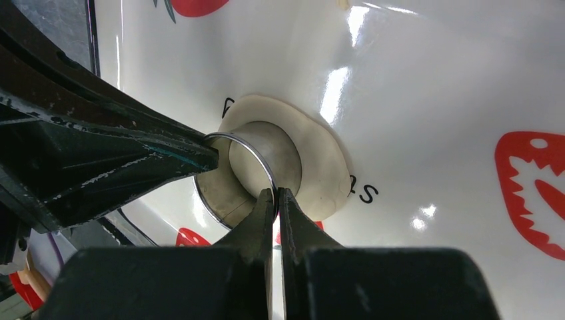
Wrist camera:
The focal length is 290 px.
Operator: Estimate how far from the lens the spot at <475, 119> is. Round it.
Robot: Approximately 4 in.
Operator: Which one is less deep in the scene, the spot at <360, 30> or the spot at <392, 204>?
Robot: The spot at <360, 30>.
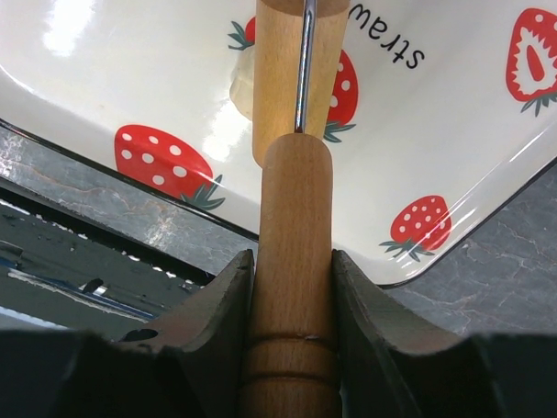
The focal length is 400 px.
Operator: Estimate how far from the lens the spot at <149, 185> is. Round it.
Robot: Approximately 11 in.
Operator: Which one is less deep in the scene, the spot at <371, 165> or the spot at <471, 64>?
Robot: The spot at <471, 64>.
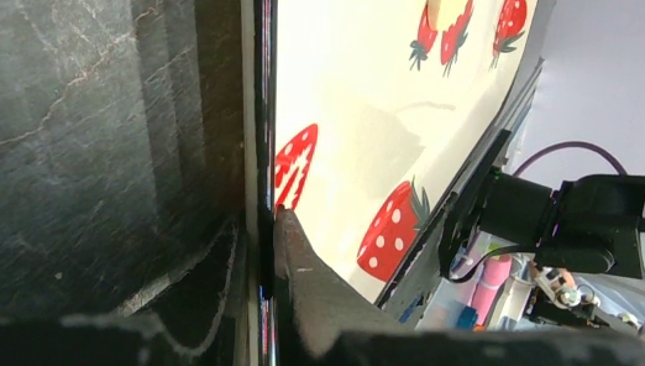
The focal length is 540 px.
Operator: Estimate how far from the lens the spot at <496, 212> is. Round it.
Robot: Approximately 21 in.
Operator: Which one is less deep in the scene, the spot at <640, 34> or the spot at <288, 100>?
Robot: The spot at <288, 100>.
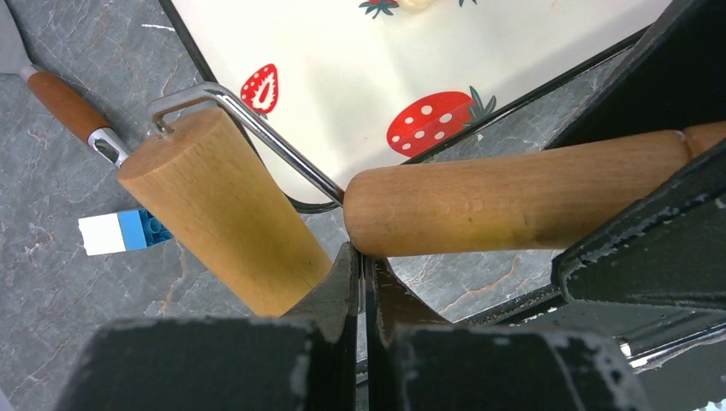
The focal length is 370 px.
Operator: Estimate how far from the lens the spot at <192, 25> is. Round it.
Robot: Approximately 11 in.
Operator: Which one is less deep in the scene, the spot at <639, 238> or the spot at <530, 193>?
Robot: The spot at <639, 238>.
